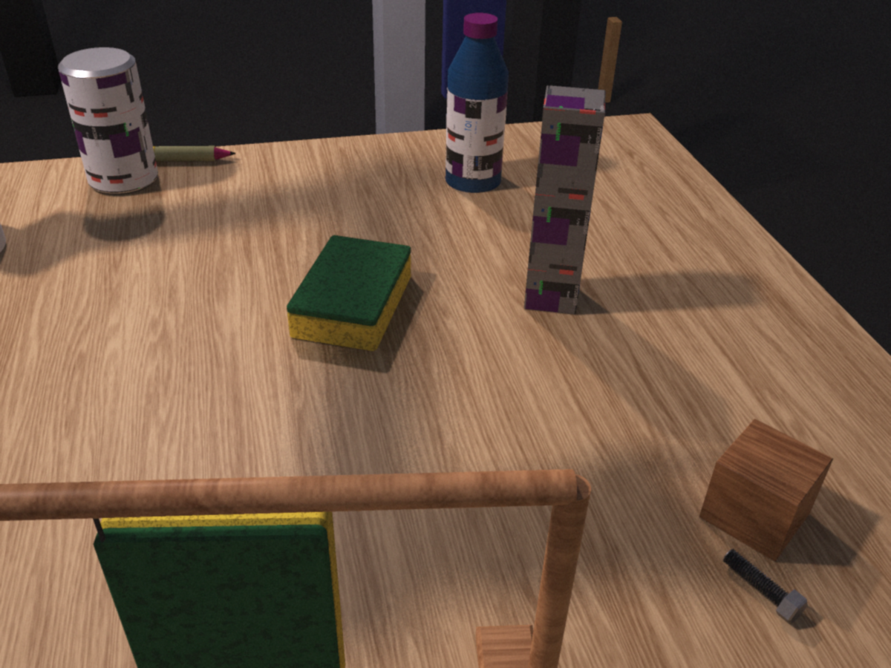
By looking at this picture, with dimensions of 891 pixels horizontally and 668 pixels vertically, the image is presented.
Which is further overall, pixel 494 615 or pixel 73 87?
pixel 73 87

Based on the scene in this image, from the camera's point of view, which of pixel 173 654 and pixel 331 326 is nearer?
pixel 173 654

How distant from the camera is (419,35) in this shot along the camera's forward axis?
2.36 meters

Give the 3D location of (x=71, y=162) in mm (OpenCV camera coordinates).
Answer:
(-381, -175, 878)

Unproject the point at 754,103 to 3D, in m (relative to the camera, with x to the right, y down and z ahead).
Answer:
(1.118, -0.836, 3.126)

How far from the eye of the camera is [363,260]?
69.2 centimetres

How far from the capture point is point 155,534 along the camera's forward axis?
0.28 metres

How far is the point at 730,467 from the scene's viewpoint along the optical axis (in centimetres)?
49.7

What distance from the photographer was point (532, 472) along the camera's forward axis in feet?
0.88

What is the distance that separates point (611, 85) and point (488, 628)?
9.378ft

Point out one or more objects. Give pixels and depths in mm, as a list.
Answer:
- box (563, 197): 630 mm
- can (109, 119): 778 mm

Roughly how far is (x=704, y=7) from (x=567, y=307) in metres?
3.78

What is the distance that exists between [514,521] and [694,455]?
5.36 inches

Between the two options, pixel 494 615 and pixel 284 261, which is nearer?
pixel 494 615

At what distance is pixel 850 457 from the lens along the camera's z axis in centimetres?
57.4

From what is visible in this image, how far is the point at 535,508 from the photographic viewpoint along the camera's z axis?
53.3 centimetres

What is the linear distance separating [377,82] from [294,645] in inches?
94.21

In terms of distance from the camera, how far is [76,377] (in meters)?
0.62
